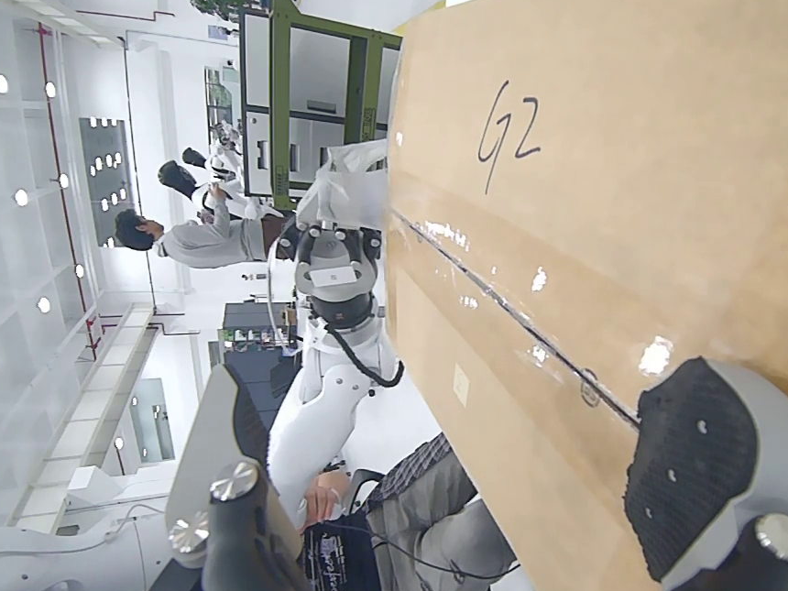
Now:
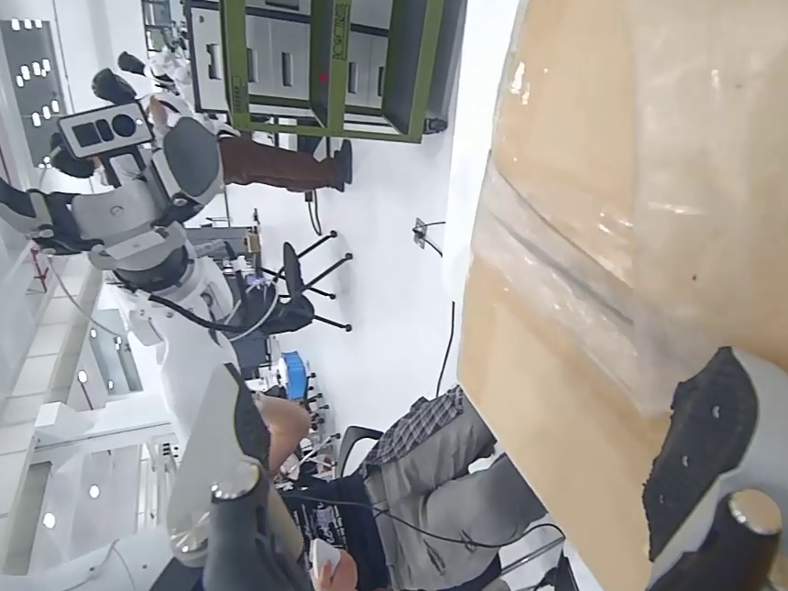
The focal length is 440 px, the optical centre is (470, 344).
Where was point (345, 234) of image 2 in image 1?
hidden
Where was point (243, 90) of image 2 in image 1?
[284, 177]
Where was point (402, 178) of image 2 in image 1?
hidden
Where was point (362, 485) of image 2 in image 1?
[364, 518]
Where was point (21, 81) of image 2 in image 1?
[94, 170]
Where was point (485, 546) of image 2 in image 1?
[473, 576]
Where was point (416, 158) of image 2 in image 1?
hidden
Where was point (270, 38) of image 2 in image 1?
[311, 136]
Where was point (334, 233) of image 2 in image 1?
hidden
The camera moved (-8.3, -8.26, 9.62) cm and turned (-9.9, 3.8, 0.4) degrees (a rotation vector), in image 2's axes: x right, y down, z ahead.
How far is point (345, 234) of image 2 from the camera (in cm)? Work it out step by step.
Same point in image 1: hidden, so can't triangulate
Depth ≈ 300.7 cm
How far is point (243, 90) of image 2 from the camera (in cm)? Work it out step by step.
Same point in image 1: (284, 177)
Lens distortion: too large to triangulate
Depth ≈ 145.4 cm
